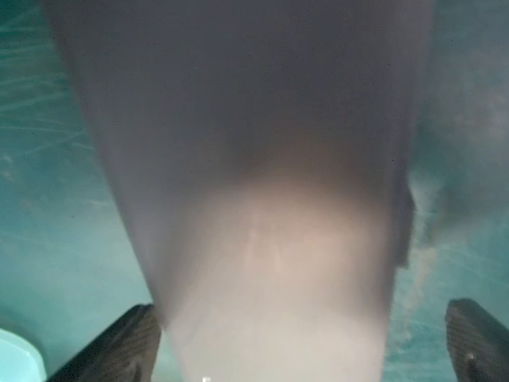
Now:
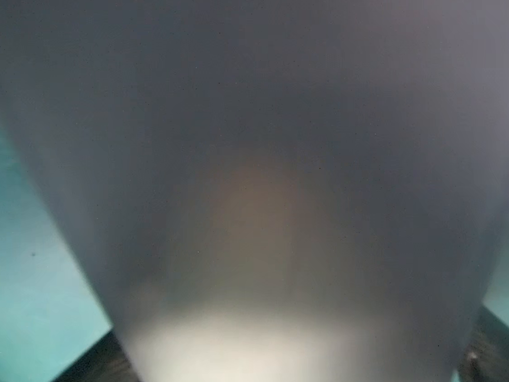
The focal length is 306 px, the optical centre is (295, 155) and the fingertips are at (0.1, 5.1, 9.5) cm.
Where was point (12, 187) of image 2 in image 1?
[63, 160]
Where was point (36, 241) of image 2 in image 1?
[77, 206]
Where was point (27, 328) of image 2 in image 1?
[61, 286]
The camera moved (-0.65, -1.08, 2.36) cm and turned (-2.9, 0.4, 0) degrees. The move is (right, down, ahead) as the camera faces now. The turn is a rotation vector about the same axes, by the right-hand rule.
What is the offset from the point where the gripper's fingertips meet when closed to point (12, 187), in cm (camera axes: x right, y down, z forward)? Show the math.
In image 1: (63, 160)
Lens distortion: small
With the camera's turn undone = (63, 160) rotated by (2.9, -0.4, 0) degrees = (60, 144)
Shift in x = 60 - 12 = 48 px
Pixels from centre = 60 - 295 = -235 px
Depth = (focal length * move right - pixels from centre * move ahead) / shift = (306 * (-0.65) - (-235) * 2.36) / 48 = (-198.9 - (-554.6)) / 48 = 355.7 / 48 = 7.4 cm
Right of the camera = (x - centre x) * depth / focal length = (12 - 295) * 7.4 / 306 = -6.8 cm
Down from the camera = (y - centre y) * depth / focal length = (187 - 155) * 7.4 / 306 = 0.8 cm
From the fingertips = (right, down, depth) - fingertips = (-6.8, 0.8, 7.4) - (0.1, 5.1, 9.5) = (-6.9, -4.3, -2.1) cm
Between the fingers? no
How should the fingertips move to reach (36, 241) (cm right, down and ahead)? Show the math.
In image 1: (77, 206)
Lens distortion: small
With the camera's turn undone = (77, 206) rotated by (2.9, -0.4, 0) degrees = (75, 190)
Shift in y = 190 - 241 = -51 px
Pixels from centre = 190 - 155 = 35 px
Depth = (focal length * move down - pixels from centre * move ahead) / shift = (306 * (-1.08) - 35 * 2.36) / (-51) = (-330.48 - 82.6) / (-51) = -413.08 / (-51) = 8.1 cm
Right of the camera ~ -6.9 cm
Down from the camera ~ 2.1 cm
From the fingertips = (right, down, depth) - fingertips = (-6.9, 2.1, 8.1) - (0.1, 5.1, 9.5) = (-7.0, -3.0, -1.4) cm
Between the fingers? no
